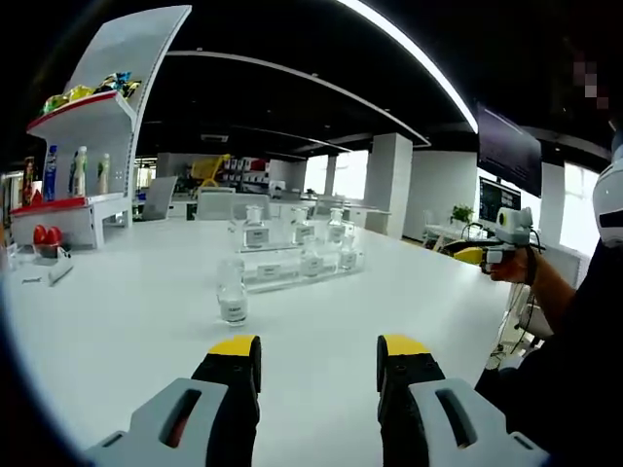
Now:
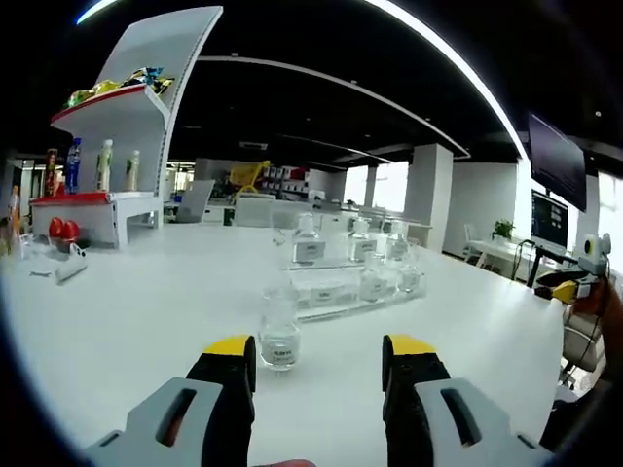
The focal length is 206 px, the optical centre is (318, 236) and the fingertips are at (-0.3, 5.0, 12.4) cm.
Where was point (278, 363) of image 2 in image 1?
[233, 319]
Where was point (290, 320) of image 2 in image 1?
[238, 285]
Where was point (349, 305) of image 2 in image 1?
[292, 280]
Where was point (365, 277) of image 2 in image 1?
[304, 257]
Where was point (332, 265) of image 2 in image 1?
[276, 247]
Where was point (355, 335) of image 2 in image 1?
[295, 301]
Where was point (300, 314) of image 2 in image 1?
[249, 287]
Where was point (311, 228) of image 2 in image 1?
[257, 218]
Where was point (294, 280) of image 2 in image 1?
[244, 261]
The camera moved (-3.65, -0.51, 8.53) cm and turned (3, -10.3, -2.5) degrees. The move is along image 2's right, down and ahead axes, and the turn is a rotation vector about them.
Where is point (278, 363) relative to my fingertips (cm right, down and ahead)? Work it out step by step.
Match in image 1: (233, 319)
Lens distortion: too large to triangulate
Depth by eye ≈ 18.3 cm
Right of the camera ≈ -4.1 cm
Down from the camera ≈ 13.2 cm
From the fingertips = (right, down, depth) - fingertips = (-4.1, 13.2, 18.3) - (-0.3, 5.0, 12.4) = (-3.8, 8.2, 5.9) cm
Between the fingers? no
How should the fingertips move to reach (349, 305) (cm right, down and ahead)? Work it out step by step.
Match in image 1: (292, 280)
Lens distortion: too large to triangulate
Depth by eye ≈ 33.2 cm
Right of the camera ≈ 5.4 cm
Down from the camera ≈ 11.7 cm
From the fingertips = (right, down, depth) - fingertips = (5.4, 11.7, 33.2) - (-0.3, 5.0, 12.4) = (5.7, 6.7, 20.8) cm
Between the fingers? no
